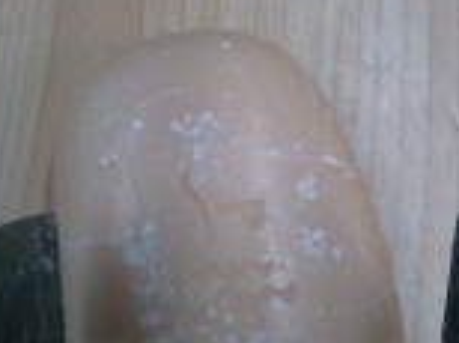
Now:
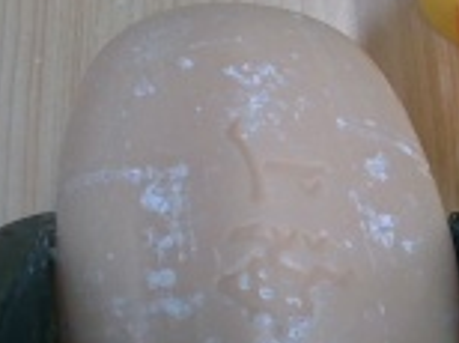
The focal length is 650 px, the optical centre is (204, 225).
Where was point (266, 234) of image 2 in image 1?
moved
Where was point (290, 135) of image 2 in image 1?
moved
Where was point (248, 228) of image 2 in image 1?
moved
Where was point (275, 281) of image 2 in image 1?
moved
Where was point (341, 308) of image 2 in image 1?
moved
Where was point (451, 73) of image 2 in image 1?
out of view
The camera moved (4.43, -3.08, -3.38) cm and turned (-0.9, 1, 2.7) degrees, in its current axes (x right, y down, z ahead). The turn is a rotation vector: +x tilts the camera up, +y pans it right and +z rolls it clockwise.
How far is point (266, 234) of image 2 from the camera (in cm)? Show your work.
In image 1: it moved, so can't triangulate
Depth ≈ 7.4 cm
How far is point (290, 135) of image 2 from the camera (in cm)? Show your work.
In image 1: it moved, so can't triangulate
Depth ≈ 7.9 cm
